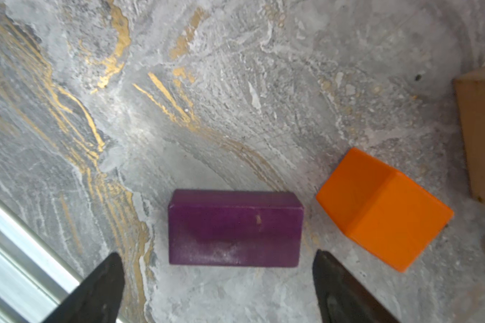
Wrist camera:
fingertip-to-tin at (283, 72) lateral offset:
Not visible
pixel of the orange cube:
(382, 210)
